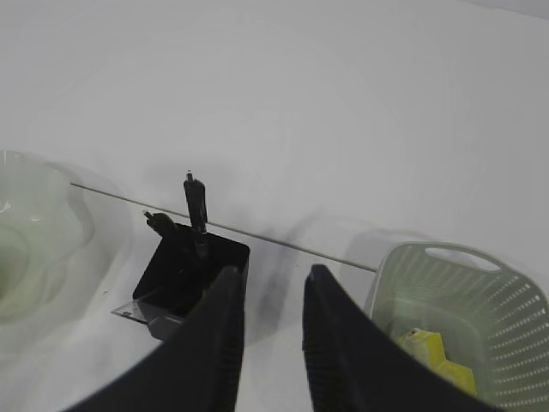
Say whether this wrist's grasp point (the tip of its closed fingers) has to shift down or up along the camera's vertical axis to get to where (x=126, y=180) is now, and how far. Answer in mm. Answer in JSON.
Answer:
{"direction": "up", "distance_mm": 36}

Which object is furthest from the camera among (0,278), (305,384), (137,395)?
(0,278)

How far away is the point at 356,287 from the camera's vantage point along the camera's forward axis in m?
0.45

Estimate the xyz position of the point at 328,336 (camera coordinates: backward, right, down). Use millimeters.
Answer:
(-84, 10, 29)

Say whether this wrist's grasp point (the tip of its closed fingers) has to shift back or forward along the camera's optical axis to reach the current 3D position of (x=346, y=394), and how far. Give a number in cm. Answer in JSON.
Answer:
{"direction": "back", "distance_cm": 5.4}

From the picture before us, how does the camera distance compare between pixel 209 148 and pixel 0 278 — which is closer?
pixel 0 278

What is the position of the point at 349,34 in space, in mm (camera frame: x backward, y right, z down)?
(-703, 122, -257)

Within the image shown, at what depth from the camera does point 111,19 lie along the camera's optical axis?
683mm

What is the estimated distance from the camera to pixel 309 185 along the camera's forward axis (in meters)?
0.53

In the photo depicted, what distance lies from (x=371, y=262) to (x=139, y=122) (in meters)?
0.35

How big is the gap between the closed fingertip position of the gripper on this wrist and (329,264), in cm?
35.7

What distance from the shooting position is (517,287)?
383 millimetres

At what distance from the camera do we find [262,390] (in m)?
0.39

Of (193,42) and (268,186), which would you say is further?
(193,42)

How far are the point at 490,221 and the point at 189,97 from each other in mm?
427

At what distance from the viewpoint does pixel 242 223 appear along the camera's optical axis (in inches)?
19.29

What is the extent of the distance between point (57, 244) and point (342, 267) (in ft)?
0.99

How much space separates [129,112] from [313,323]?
0.54m

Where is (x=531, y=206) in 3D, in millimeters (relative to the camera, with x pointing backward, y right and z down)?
(-527, 317, 21)

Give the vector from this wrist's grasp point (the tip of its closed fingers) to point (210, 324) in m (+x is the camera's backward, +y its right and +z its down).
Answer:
(0.036, -0.012, 0.001)

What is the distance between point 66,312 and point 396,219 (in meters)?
0.37

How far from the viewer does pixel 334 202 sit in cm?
51.5

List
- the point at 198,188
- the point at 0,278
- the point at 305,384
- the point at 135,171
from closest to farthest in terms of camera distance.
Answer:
the point at 198,188
the point at 305,384
the point at 0,278
the point at 135,171

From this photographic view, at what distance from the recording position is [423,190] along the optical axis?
532 mm

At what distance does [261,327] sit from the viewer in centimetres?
42.2

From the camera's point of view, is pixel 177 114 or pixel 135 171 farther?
pixel 177 114

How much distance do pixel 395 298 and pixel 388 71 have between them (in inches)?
14.60
